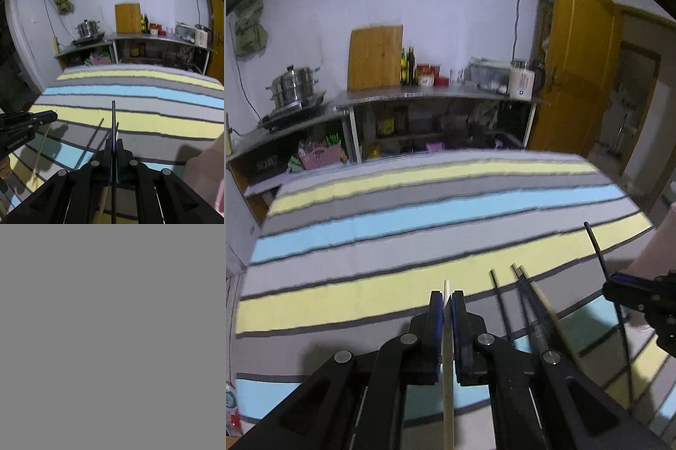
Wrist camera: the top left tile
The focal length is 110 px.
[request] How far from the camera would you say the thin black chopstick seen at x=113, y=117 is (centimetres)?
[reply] Approximately 14.8 cm
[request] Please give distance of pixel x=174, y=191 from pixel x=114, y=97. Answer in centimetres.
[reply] Approximately 25.3 cm
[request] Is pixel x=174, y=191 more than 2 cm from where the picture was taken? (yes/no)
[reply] Yes
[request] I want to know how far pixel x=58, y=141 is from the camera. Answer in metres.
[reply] Approximately 0.219 m
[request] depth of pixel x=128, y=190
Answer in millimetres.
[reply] Approximately 133 mm
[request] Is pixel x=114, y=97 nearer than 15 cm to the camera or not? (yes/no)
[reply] No
